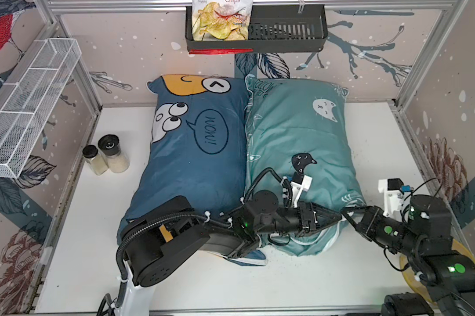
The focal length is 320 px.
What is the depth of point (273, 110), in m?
0.995
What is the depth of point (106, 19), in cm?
102.0
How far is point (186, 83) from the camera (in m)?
1.103
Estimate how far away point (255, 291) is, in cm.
82.3
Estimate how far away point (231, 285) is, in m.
0.833
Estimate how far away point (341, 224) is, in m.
0.765
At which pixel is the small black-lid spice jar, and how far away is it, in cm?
(90, 151), 97.8 cm
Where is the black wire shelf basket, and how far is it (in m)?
(218, 21), 0.890 m
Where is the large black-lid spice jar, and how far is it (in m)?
(108, 145), 0.971 m
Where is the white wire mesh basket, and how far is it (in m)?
(0, 150), 0.710 m
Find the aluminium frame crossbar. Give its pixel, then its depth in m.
(57, 3), 0.949 m
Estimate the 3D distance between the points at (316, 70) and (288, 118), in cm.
31.7
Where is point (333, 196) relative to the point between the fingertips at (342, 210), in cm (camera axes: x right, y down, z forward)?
0.6, -1.6, 9.0
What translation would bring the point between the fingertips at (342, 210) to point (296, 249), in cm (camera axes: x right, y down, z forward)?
-9.4, 12.0, 7.7
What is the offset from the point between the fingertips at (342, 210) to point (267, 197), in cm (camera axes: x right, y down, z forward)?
-18.7, -4.8, -8.1
